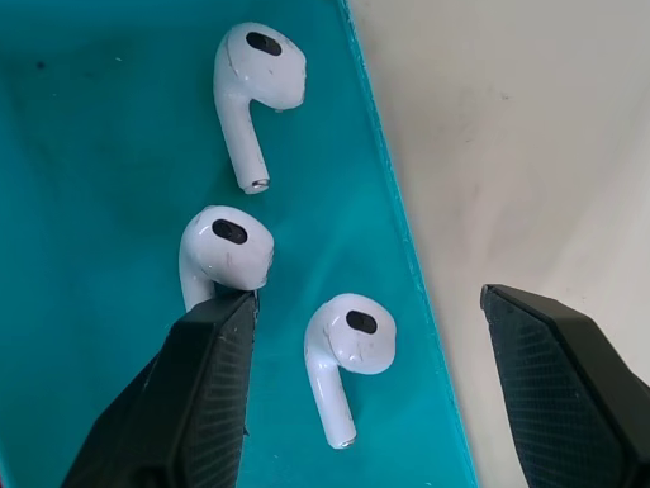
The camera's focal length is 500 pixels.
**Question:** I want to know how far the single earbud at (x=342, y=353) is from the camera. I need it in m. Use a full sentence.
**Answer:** From where the picture was taken, the single earbud at (x=342, y=353) is about 0.098m away.

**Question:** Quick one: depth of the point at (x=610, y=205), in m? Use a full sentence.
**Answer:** In camera coordinates, the point at (x=610, y=205) has a depth of 0.127m.

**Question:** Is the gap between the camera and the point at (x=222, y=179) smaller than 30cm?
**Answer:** Yes.

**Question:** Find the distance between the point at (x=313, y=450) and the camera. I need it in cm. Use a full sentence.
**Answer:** In camera coordinates, the point at (x=313, y=450) has a depth of 11.4cm.

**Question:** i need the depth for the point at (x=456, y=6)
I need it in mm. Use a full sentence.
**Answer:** The camera is separated from the point at (x=456, y=6) by 123mm.

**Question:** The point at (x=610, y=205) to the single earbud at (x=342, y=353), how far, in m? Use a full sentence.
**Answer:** Going straight from the point at (x=610, y=205) to the single earbud at (x=342, y=353) covers 0.082m.

